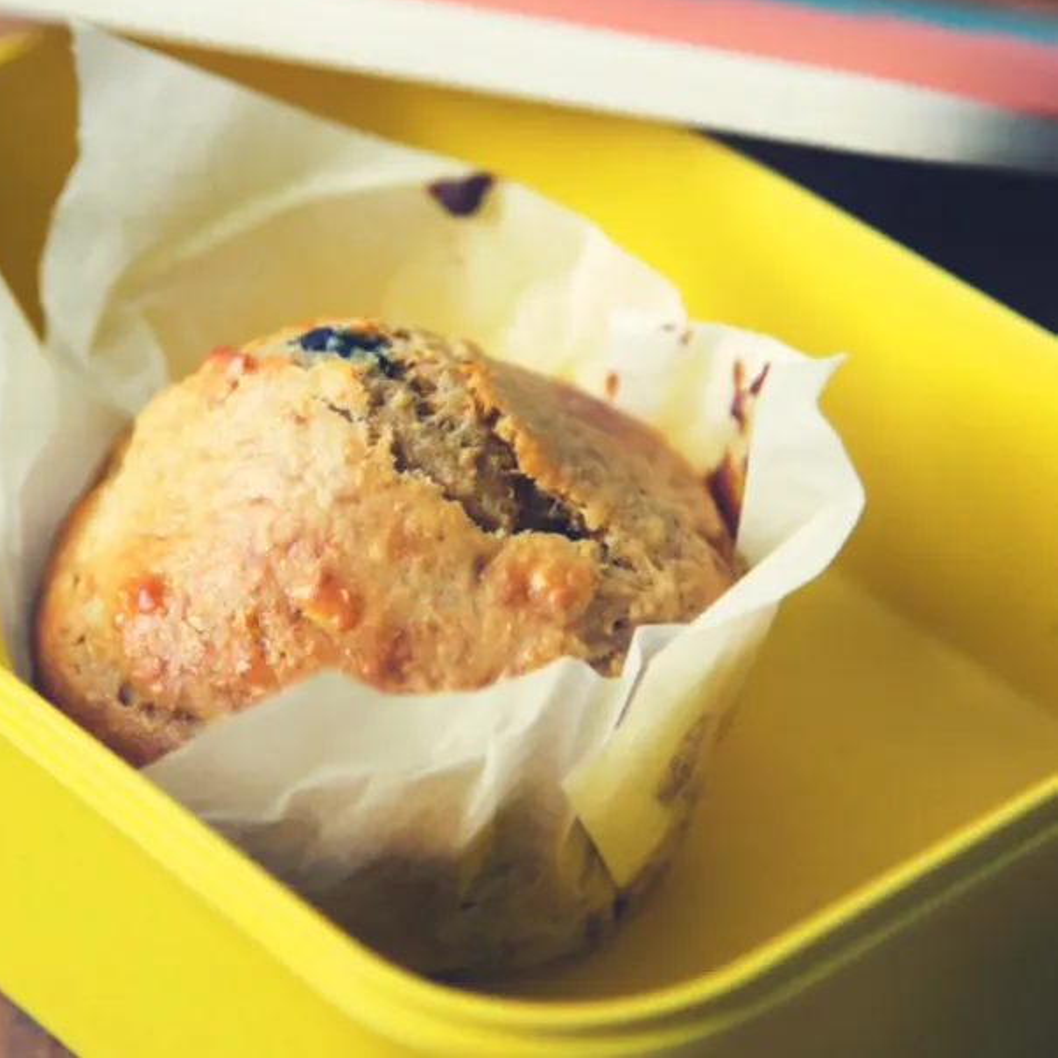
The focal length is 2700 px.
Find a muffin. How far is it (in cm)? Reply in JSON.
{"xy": [377, 590], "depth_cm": 26.1}
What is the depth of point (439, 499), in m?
0.266
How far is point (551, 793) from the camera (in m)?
0.255
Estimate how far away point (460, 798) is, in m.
0.251
